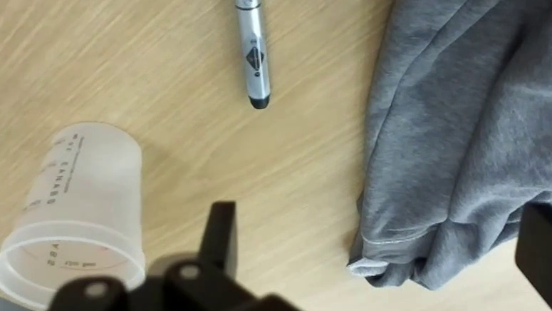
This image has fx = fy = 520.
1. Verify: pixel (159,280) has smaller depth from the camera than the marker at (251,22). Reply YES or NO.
YES
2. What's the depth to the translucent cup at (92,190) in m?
Around 0.338m
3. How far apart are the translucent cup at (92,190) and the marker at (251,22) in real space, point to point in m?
Around 0.147m
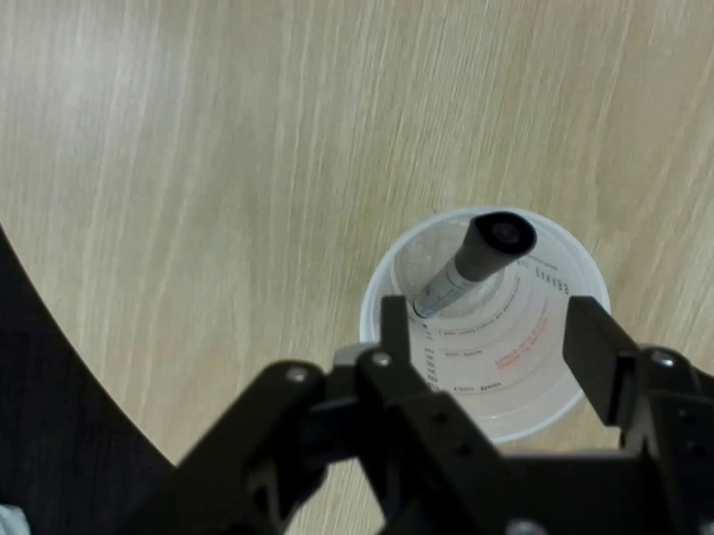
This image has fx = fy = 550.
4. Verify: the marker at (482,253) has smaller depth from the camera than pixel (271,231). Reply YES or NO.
YES
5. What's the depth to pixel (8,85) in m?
Around 0.294m
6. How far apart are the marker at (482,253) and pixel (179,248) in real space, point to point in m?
Around 0.187m
